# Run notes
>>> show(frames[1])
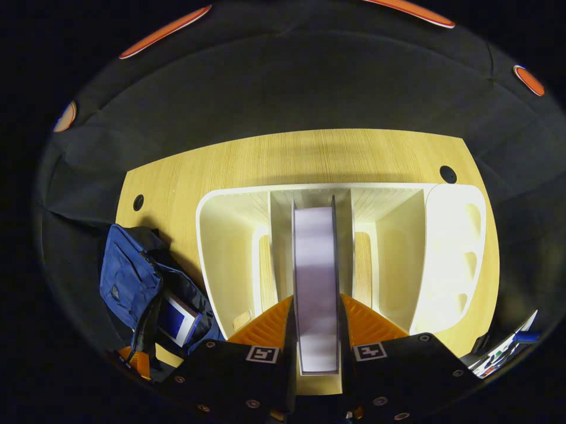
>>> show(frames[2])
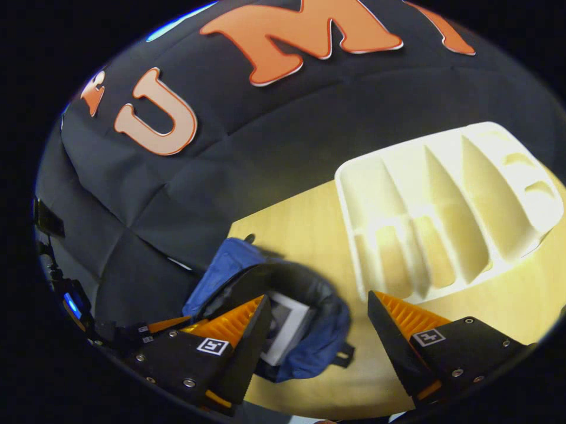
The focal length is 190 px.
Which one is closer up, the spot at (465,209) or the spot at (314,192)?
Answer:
the spot at (465,209)
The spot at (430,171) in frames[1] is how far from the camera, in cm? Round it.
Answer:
roughly 33 cm
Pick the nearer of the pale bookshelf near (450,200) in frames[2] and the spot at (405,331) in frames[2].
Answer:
the spot at (405,331) in frames[2]
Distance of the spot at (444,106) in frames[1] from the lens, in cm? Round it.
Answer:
roughly 20 cm
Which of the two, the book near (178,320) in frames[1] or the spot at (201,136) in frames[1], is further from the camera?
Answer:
the spot at (201,136) in frames[1]
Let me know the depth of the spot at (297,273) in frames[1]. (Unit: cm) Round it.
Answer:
roughly 13 cm
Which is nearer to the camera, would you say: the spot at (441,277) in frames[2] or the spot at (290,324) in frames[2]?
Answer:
the spot at (441,277) in frames[2]
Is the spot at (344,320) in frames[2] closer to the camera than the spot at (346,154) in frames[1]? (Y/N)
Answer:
Y
